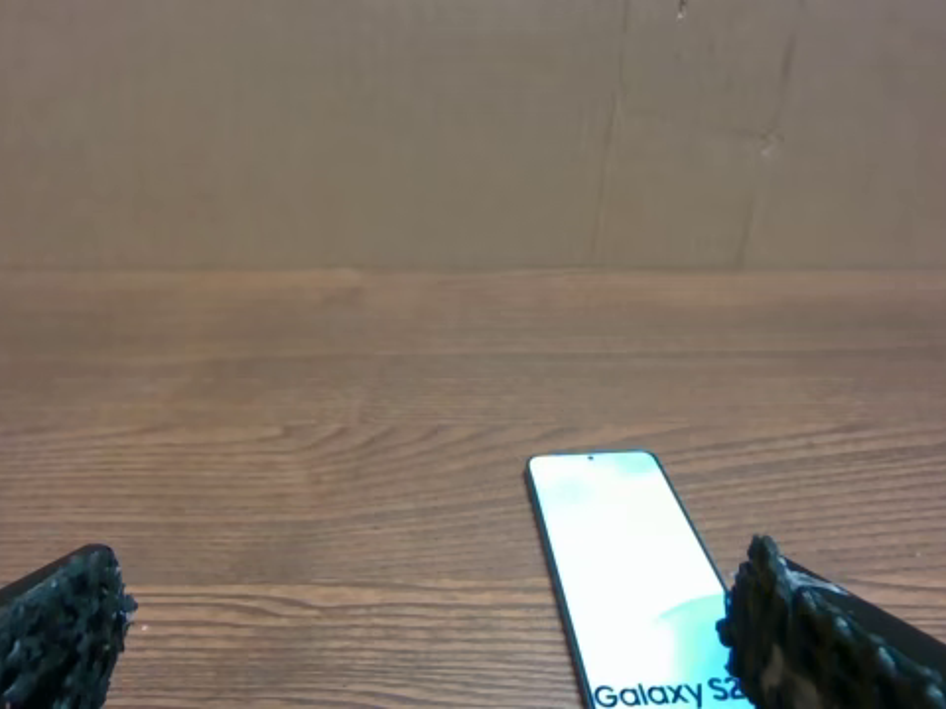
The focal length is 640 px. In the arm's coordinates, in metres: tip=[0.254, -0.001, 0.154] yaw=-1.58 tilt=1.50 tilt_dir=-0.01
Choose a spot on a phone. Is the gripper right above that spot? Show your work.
Phone: pixel (641, 589)
Spot straight below the gripper: below the picture
Gap right in the picture ~ 0.094 m
Gap up in the picture ~ 0.129 m
Picture right, in the arm's axes = (cos(yaw), sin(yaw)) = (cos(-1.58), sin(-1.58)) = (-0.009, -1.000)
Picture up, in the arm's axes = (-sin(yaw), cos(yaw)) = (1.000, -0.009)
Move = gap right * picture right + gap up * picture up = 0.094 * (-0.009, -1.000) + 0.129 * (1.000, -0.009) = (0.128, -0.095) m
New position = tip + move = (0.254, -0.001) + (0.128, -0.095) = (0.382, -0.096) m
Distance to move = sqrt(0.128**2 + (-0.095)**2) = 0.159 m
Lined up (within 0.02 m)? 0.159 >= 0.02, so no
